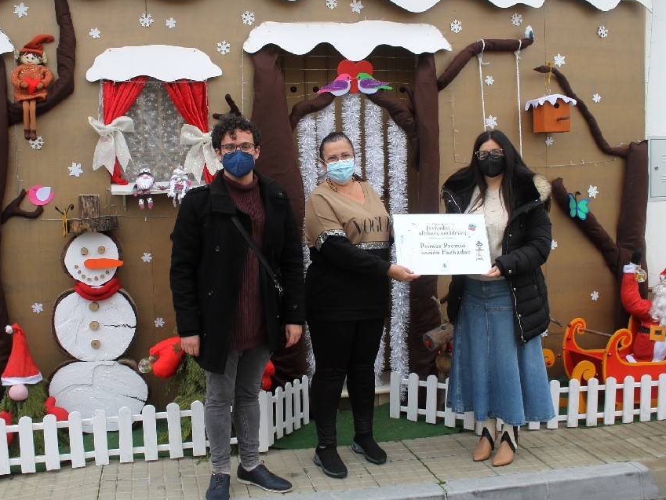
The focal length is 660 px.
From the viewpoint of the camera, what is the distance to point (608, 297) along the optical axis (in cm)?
557

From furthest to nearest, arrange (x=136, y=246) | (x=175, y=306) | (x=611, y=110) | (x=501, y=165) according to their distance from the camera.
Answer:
(x=611, y=110)
(x=136, y=246)
(x=501, y=165)
(x=175, y=306)

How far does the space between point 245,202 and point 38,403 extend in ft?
6.75

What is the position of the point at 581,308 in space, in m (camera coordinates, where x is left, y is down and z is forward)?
(-2.01, 0.47, 5.52)

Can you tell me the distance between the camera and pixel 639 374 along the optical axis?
16.3 feet

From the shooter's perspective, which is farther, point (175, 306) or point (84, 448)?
point (84, 448)

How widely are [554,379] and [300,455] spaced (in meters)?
2.15

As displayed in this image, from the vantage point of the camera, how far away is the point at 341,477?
150 inches

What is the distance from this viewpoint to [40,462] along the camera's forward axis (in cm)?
389

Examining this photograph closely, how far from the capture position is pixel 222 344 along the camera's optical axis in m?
3.28

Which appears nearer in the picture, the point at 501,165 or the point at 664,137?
the point at 501,165

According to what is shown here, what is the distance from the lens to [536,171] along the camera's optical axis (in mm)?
5368

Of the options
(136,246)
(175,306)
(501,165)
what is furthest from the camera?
(136,246)

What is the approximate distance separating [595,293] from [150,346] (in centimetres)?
357

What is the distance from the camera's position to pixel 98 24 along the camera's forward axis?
179 inches

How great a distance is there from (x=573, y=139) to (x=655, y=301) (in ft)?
4.59

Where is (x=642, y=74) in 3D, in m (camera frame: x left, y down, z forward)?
(-2.52, -1.43, 5.59)

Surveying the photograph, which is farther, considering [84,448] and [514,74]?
[514,74]

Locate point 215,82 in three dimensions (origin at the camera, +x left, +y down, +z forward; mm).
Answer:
(846, -1200, 4715)

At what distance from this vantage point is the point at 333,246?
3624 mm

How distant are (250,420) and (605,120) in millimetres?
3821

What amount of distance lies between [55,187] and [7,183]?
0.31 m

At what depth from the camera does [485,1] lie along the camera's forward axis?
5.21 meters
